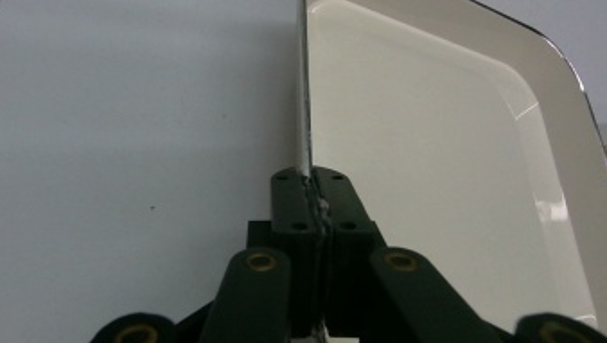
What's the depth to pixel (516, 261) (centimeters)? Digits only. 16.1
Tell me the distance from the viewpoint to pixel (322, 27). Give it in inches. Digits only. 6.5
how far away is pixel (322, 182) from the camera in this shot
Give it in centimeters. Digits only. 9.4
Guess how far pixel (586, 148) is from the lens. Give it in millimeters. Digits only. 185
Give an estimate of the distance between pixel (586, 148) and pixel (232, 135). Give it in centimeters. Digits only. 15.9
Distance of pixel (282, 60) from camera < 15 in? Yes
